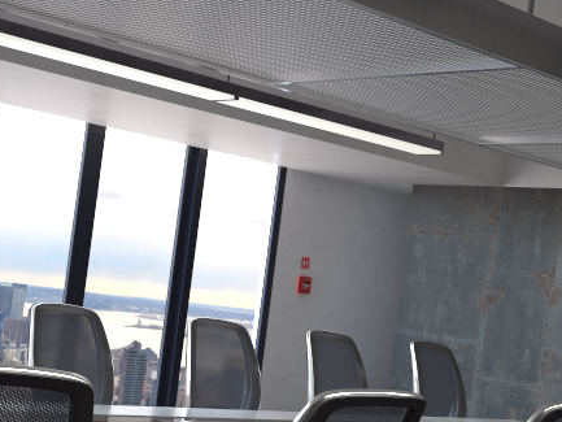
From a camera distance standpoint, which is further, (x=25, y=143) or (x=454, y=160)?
(x=454, y=160)

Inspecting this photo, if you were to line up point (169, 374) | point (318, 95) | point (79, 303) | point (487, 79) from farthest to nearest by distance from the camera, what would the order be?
point (169, 374) > point (79, 303) > point (318, 95) > point (487, 79)

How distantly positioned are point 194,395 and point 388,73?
2131mm

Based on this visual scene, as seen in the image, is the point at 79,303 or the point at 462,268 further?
the point at 462,268

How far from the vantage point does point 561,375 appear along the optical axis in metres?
10.00

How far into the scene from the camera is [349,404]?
8.93ft

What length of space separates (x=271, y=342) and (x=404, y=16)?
7691 mm

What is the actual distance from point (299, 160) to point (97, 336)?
16.9 feet

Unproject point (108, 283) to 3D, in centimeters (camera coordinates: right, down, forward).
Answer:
(-151, 64, 997)

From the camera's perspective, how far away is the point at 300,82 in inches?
204

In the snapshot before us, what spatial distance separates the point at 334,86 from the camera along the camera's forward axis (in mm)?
5305

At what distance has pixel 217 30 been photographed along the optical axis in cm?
439

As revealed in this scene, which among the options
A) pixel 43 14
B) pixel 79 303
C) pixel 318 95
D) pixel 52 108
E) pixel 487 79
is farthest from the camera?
pixel 79 303

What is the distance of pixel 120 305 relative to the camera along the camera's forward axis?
10.1 metres

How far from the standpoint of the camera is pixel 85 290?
977 cm

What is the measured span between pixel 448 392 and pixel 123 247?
370 cm

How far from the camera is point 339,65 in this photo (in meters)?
4.82

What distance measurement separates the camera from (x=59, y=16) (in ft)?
14.5

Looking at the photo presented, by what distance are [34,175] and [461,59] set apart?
222 inches

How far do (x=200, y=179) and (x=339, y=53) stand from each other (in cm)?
608

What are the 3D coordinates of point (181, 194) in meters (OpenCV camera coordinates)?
(-0.91, -0.15, 10.52)

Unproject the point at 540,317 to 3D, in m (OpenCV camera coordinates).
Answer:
(2.20, 0.92, 10.21)

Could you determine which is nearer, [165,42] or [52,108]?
[165,42]
